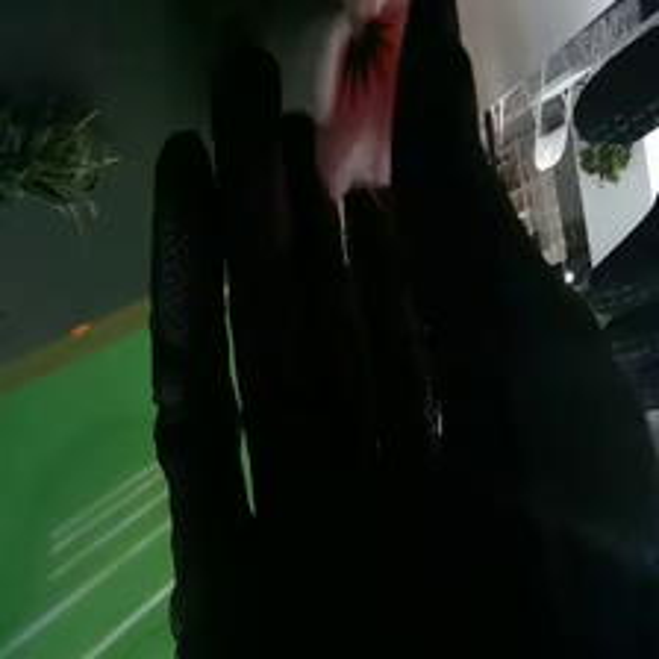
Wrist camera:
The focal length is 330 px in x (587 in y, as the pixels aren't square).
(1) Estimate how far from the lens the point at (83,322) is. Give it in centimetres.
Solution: 26.4 centimetres
